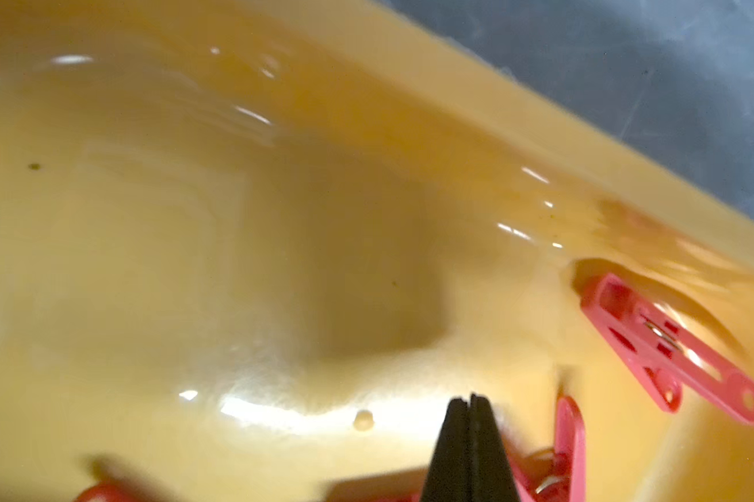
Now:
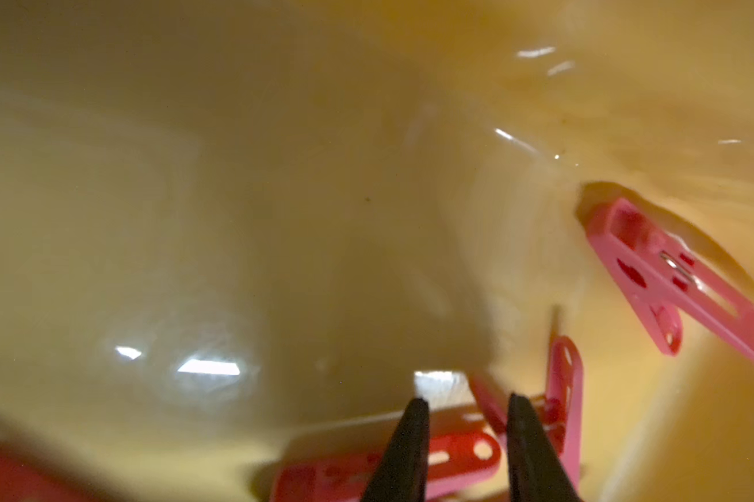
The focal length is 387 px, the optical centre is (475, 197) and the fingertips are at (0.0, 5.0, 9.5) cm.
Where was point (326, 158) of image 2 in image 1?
[359, 248]
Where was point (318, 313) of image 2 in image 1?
[353, 374]
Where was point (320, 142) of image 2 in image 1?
[354, 235]
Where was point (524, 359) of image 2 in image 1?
[533, 415]
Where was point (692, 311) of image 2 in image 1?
[678, 374]
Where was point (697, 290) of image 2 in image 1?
[682, 355]
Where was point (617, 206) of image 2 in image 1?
[606, 280]
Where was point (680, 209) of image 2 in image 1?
[665, 280]
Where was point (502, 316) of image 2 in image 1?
[512, 376]
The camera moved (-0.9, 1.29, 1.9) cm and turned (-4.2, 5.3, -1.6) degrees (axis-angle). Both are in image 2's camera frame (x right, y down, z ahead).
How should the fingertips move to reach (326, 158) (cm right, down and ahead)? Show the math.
In image 1: (359, 248)
Lens distortion: small, but non-square pixels can throw off triangulation
Depth ≈ 8.2 cm
Right of the camera = (x − centre x) × depth ÷ focal length = (326 − 475) × 8.2 ÷ 387 = -3.2 cm
Down from the camera = (y − centre y) × depth ÷ focal length = (158 − 197) × 8.2 ÷ 387 = -0.8 cm
Offset = (right, down, depth) − fingertips = (-3.2, -0.8, 8.2) − (0.0, 5.0, 9.5) = (-3.2, -5.8, -1.3) cm
If I closed now, would that point be between the fingertips? no
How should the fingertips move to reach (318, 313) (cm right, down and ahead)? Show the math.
In image 1: (353, 374)
Lens distortion: small, but non-square pixels can throw off triangulation
Depth ≈ 8.7 cm
Right of the camera ≈ -3.5 cm
Down from the camera ≈ 2.4 cm
Offset = (right, down, depth) − fingertips = (-3.5, 2.4, 8.7) − (0.0, 5.0, 9.5) = (-3.5, -2.6, -0.8) cm
If I closed now, would that point be between the fingertips? no
